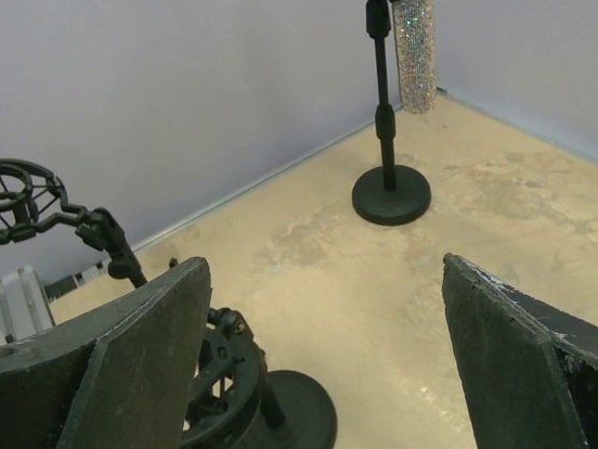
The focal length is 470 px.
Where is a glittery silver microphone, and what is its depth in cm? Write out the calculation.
Position in the image: (418, 67)
Edges: (395, 28), (433, 27)
Size in the image = sqrt((433 - 395)**2 + (28 - 27)**2) = 38 px
Actual size ~ 3.8 cm
Distance = focal length * actual size / size in the image = 470 * 3.8 / 38 = 47.0 cm
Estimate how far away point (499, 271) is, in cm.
55.2
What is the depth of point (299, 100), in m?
0.771
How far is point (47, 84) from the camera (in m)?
0.544
